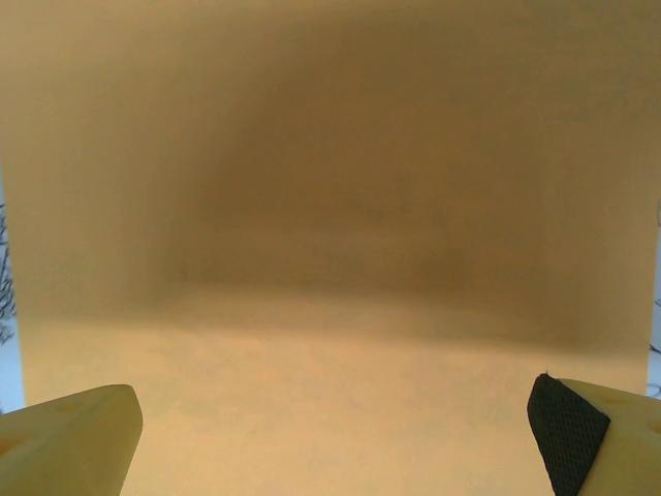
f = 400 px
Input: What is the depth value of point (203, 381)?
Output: About 12.9 centimetres.
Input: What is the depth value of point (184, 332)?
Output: About 12.7 centimetres.
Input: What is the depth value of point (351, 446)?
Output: About 12.7 centimetres.
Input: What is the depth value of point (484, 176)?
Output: About 11.5 centimetres.
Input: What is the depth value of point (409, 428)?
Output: About 12.5 centimetres.
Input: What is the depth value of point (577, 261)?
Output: About 11.5 centimetres.
